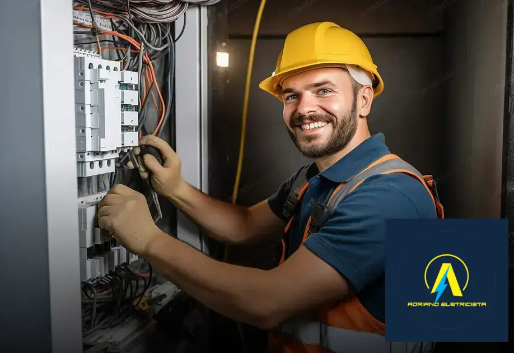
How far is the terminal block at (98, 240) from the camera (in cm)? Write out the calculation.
Edge pixels: (103, 192), (103, 276)
Physical span ≈ 19.9 cm
Apparent span = 276 - 192 = 84 px
Focal length ≈ 430 px
Depth = focal length * physical span / apparent span = 430 * 19.9 / 84 = 101.9 cm
